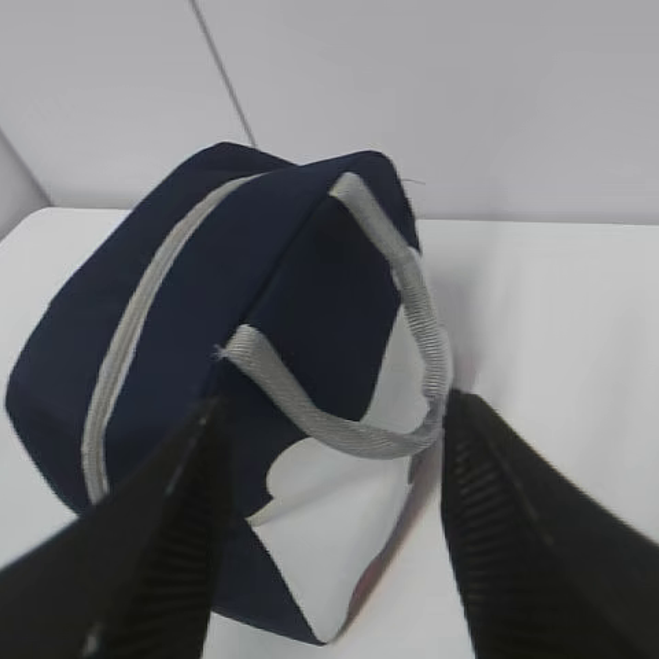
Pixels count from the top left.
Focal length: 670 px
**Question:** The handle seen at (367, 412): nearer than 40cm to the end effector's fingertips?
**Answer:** Yes.

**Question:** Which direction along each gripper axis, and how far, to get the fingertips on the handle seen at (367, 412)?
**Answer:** Right 2.0cm / down 12.4cm / forward 19.6cm.

